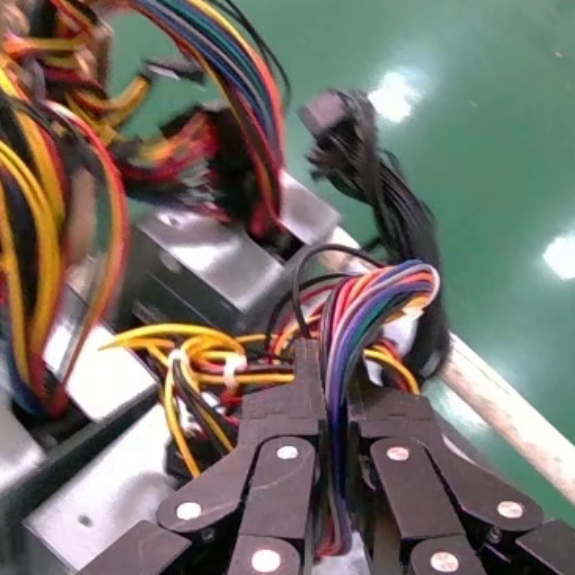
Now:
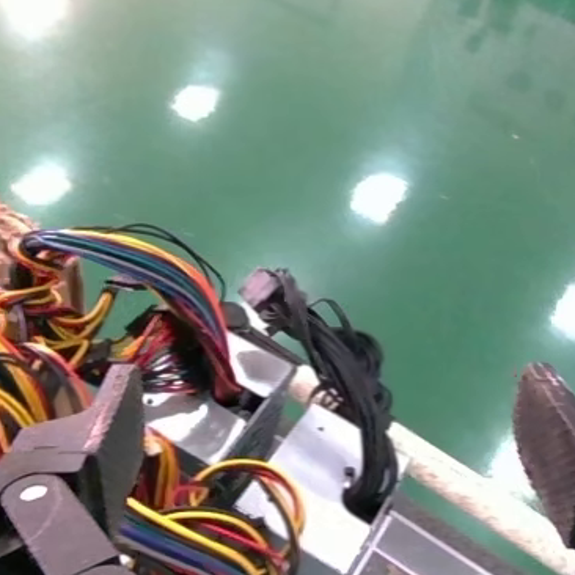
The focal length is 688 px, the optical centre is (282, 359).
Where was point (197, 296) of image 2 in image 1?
[260, 90]
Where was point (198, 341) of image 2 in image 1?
[248, 153]
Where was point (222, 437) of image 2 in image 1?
[252, 279]
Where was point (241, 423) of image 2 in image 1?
[278, 267]
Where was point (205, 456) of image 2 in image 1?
[229, 296]
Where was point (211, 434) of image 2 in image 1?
[240, 272]
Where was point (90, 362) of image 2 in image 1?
[111, 158]
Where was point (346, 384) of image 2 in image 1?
[402, 244]
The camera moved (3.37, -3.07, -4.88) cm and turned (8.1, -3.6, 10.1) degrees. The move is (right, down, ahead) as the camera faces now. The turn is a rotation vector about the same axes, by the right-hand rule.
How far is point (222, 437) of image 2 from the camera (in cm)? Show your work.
In image 1: (252, 279)
Lens distortion: small
Corrected for the turn = (252, 279) rotated by (-8.1, 3.6, -10.1) degrees = (290, 379)
Parallax in x = 290 - 222 = 68 px
Pixels from centre = 290 - 282 = 8 px
Depth = (focal length * move right - pixels from centre * move ahead) / parallax = (688 * 3.37 - 8 * (-4.88)) / 68 = (2318.56 - (-39.04)) / 68 = 2357.6 / 68 = 34.7 cm
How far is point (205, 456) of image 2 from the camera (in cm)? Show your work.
In image 1: (229, 296)
Lens distortion: small
Corrected for the turn = (229, 296) rotated by (-8.1, 3.6, -10.1) degrees = (271, 399)
Parallax in x = 271 - 205 = 66 px
Pixels from centre = 271 - 282 = -11 px
Depth = (focal length * move right - pixels from centre * move ahead) / parallax = (688 * 3.37 - (-11) * (-4.88)) / 66 = (2318.56 - 53.68) / 66 = 2264.88 / 66 = 34.3 cm
